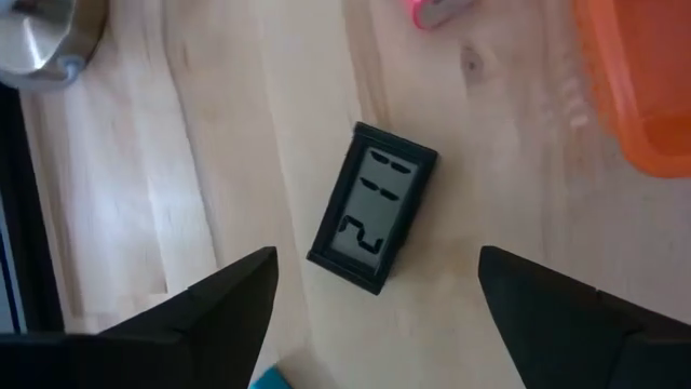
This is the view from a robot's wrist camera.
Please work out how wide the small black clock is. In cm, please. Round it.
3
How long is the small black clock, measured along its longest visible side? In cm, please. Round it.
6
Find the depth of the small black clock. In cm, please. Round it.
14
